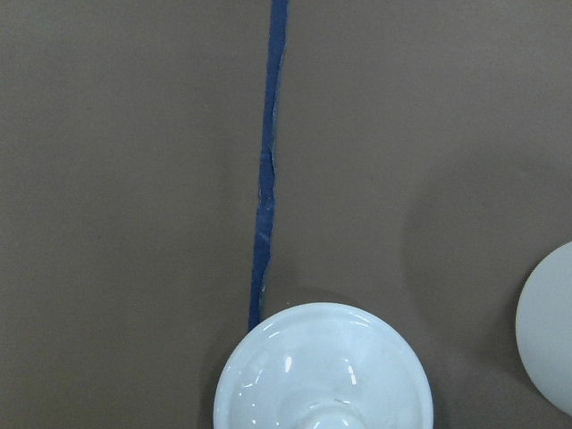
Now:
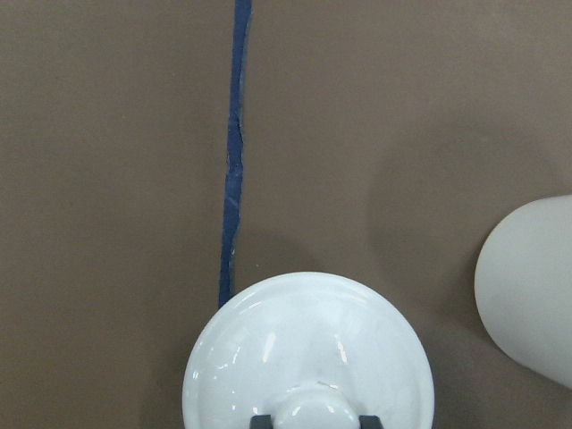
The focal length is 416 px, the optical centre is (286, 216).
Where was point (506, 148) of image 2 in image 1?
[546, 184]
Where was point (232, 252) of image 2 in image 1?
[262, 289]
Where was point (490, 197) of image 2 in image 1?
[530, 235]
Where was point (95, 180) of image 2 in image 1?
[124, 213]
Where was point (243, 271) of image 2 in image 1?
[272, 308]
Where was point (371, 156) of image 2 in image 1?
[406, 191]
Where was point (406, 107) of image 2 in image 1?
[442, 141]
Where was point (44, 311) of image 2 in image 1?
[68, 347]
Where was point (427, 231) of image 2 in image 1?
[465, 270]
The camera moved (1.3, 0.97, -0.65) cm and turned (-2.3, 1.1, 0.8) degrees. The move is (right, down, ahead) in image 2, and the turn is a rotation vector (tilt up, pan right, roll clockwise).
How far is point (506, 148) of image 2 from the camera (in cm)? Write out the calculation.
Same point in image 1: (546, 184)
Lens distortion: small
Corrected for the turn = (546, 184) rotated by (2.3, -1.1, -0.8) degrees = (535, 164)
Shift in x = 535 - 506 = 29 px
Pixels from centre = 535 - 286 = 249 px
Depth = (focal length × move right - pixels from centre × move ahead) / shift = (416 × 1.3 - 249 × (-0.65)) / 29 = (540.8 - (-161.85)) / 29 = 702.65 / 29 = 24.2 cm
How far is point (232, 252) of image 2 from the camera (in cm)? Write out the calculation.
Same point in image 1: (262, 289)
Lens distortion: small
Corrected for the turn = (262, 289) rotated by (2.3, -1.1, -0.8) degrees = (255, 272)
Shift in x = 255 - 232 = 23 px
Pixels from centre = 255 - 286 = -31 px
Depth = (focal length × move right - pixels from centre × move ahead) / shift = (416 × 1.3 - (-31) × (-0.65)) / 23 = (540.8 - 20.15) / 23 = 520.65 / 23 = 22.6 cm
